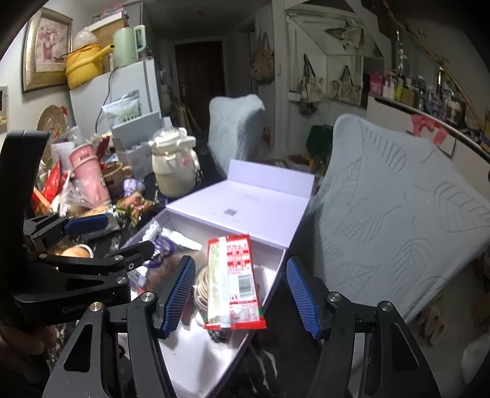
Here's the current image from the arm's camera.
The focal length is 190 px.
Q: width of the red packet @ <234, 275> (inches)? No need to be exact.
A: 2 inches
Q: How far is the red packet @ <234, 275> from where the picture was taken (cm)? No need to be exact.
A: 20 centimetres
